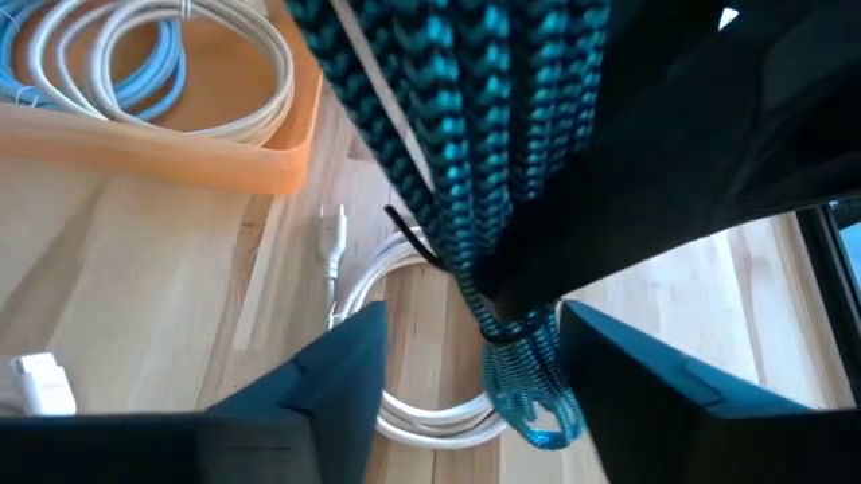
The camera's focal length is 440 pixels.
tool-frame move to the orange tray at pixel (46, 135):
Left: 0.246 metres, up: 0.026 metres, forward: 0.168 metres.
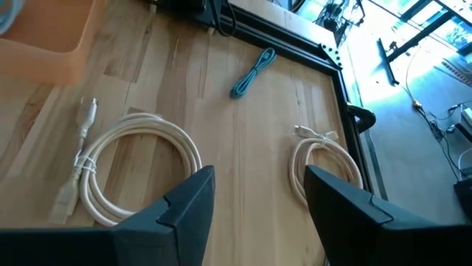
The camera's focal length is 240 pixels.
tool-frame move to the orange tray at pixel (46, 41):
Left: 0.270 metres, up: 0.061 metres, forward: 0.242 metres.
